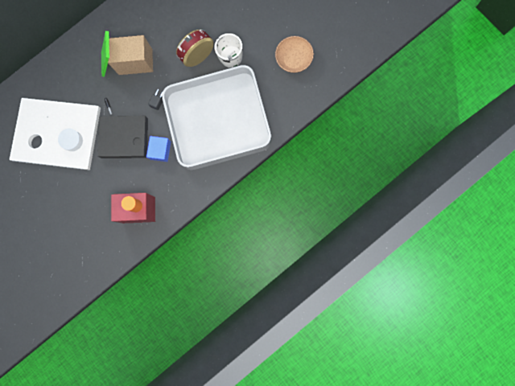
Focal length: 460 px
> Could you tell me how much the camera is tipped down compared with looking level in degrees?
Approximately 82 deg.
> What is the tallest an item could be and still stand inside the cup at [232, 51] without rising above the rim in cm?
Approximately 5.0 centimeters.
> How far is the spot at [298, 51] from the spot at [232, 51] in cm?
Approximately 15.3 centimeters.
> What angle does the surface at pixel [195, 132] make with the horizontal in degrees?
Approximately 0 deg.
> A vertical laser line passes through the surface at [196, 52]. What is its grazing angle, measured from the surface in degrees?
Approximately 1 deg.
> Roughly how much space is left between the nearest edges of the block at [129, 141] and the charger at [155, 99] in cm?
Approximately 2.6 centimeters.
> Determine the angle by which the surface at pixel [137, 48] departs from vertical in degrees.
Approximately 90 deg.
